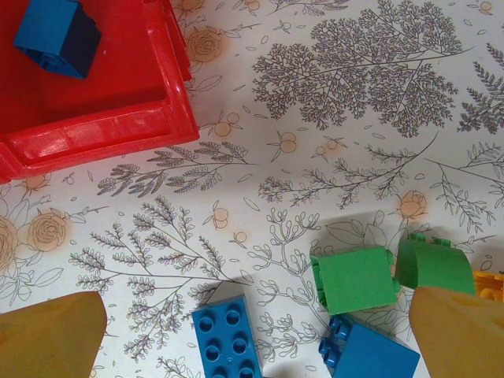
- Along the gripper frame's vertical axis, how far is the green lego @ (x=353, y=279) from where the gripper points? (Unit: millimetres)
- Down 45 millimetres.
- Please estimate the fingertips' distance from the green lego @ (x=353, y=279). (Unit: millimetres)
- Approx. 94 millimetres.
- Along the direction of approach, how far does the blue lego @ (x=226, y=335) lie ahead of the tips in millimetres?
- Approx. 56 millimetres.
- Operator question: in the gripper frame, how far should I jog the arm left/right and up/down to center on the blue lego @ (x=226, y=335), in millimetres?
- Left 17 millimetres and down 81 millimetres.
